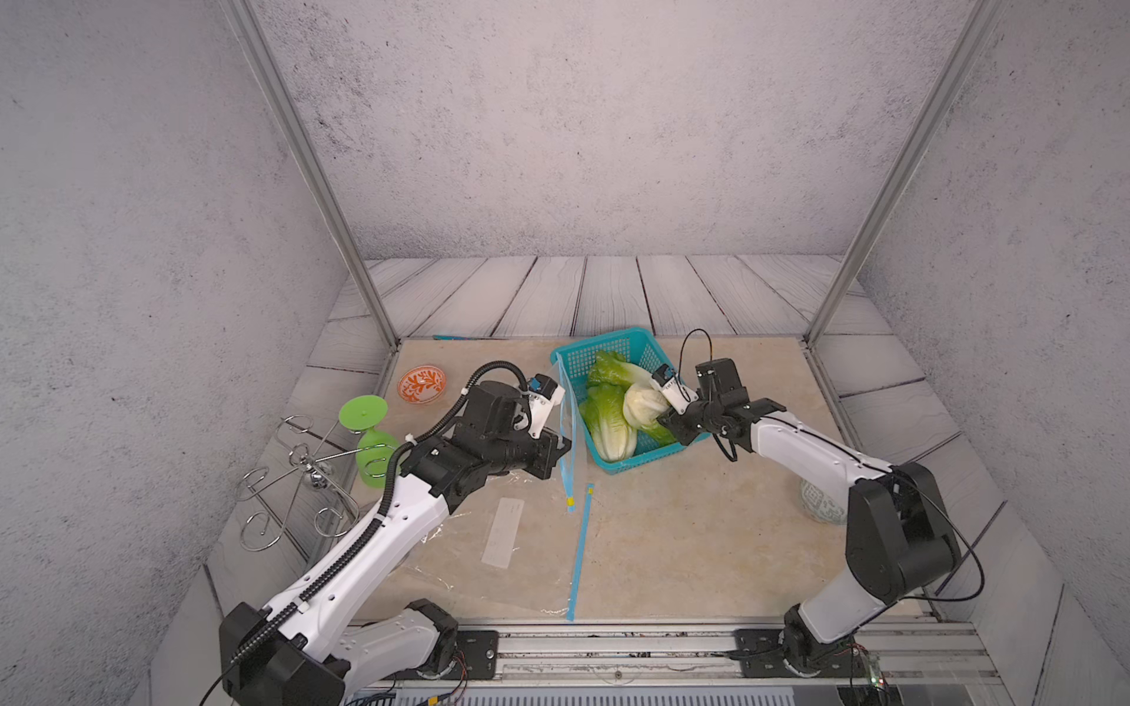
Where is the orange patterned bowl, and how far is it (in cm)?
(419, 384), 110.0 cm
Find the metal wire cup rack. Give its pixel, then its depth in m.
(311, 461), 0.647 m
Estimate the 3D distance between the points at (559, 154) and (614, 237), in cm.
22.7
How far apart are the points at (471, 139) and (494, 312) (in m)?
0.45
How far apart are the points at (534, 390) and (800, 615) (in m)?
0.51
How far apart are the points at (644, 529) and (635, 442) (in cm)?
18.1
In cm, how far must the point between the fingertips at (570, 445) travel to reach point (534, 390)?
13.6
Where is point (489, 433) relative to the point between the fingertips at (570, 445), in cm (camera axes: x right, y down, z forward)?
-10.2, -4.4, -16.8
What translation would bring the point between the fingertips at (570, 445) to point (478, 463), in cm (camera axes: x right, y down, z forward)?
-11.0, -1.1, -19.8
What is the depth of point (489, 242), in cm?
105.3
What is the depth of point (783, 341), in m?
1.24
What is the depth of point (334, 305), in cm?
100.3
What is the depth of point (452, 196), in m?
0.97
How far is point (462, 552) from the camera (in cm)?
86.1
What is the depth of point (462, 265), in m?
1.10
